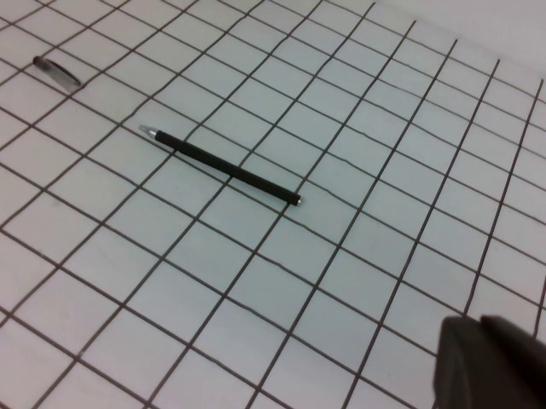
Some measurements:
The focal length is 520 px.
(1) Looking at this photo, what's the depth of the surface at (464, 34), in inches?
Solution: 20.2 inches
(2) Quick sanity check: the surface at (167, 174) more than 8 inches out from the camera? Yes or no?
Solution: yes
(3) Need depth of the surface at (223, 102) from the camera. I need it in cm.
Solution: 41.1 centimeters
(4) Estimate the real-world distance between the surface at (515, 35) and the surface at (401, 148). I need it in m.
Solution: 0.193 meters
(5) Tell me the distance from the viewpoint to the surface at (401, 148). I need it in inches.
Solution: 16.4 inches
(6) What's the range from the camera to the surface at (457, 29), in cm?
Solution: 51.4 centimeters
